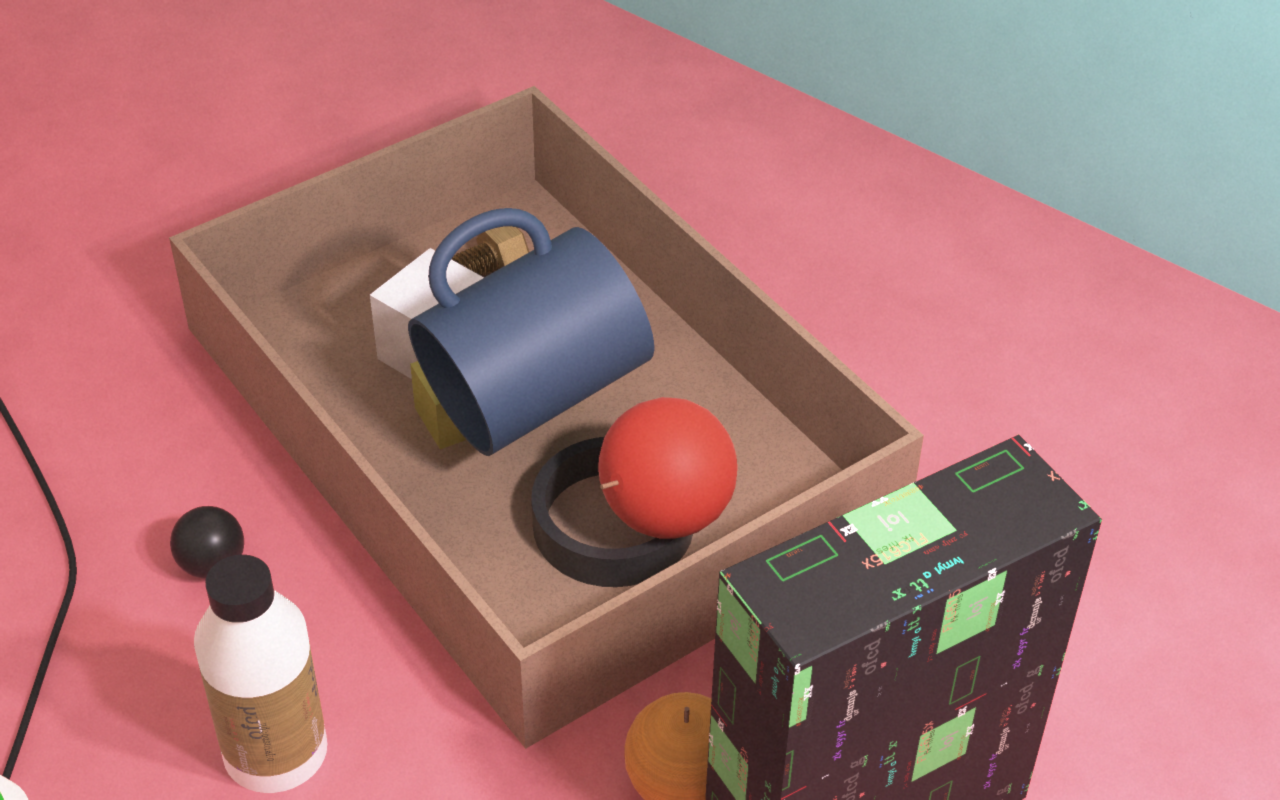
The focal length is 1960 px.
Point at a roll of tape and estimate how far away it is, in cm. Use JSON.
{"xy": [583, 555], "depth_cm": 105.7}
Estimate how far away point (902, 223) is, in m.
1.291
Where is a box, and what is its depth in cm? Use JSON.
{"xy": [903, 641], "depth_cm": 80.6}
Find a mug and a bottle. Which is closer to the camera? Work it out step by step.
Mug: at (527, 331), depth ≈ 104.6 cm
Bottle: at (259, 678), depth ≈ 91.5 cm
Compare the depths: 91.5 < 104.6
Answer: bottle
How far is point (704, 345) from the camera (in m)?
1.205
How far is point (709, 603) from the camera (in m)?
1.025
